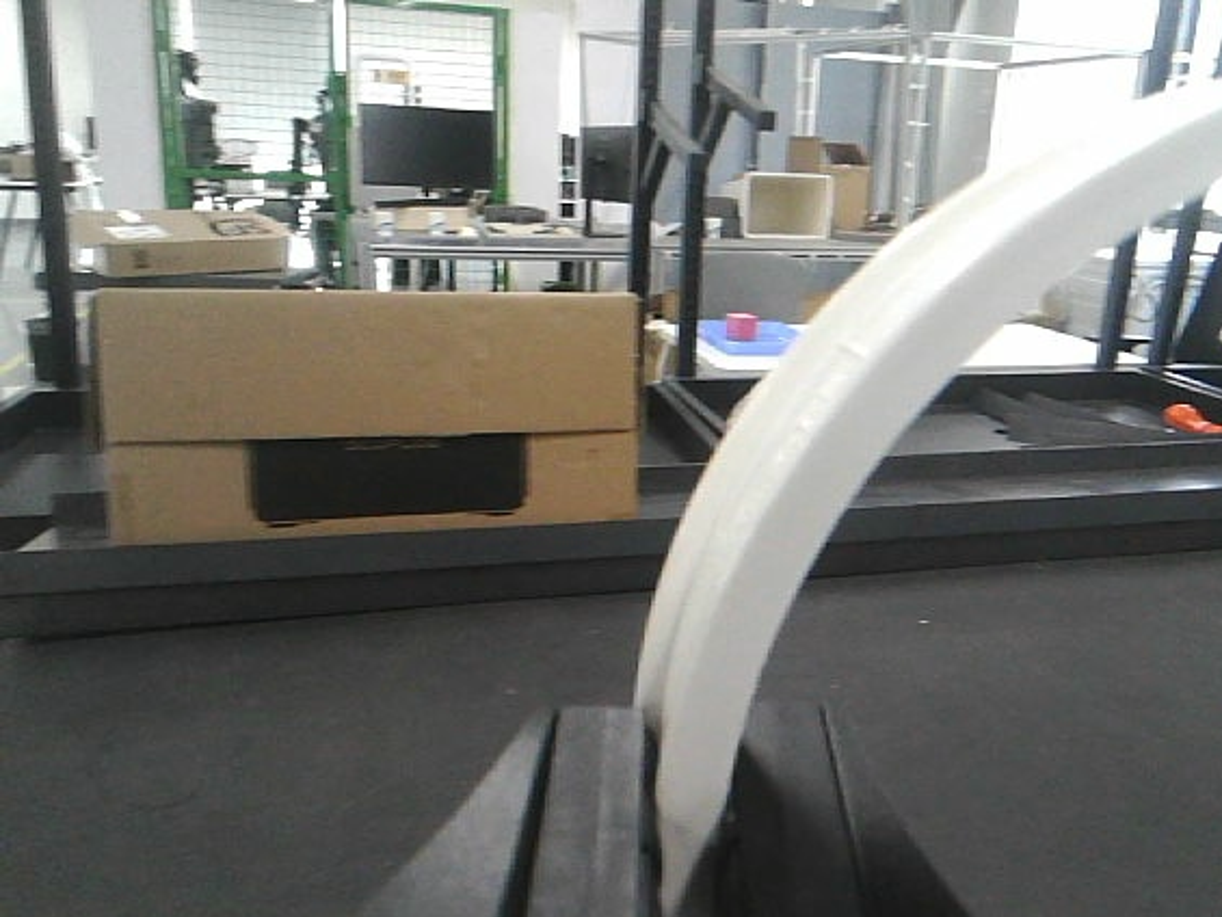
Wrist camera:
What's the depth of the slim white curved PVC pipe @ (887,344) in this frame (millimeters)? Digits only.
92

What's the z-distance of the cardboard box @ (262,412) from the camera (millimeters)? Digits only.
920

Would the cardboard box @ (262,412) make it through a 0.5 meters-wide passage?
Yes.

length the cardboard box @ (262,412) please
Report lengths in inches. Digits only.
17.8

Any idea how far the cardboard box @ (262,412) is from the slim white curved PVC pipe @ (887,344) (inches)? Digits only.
35.7

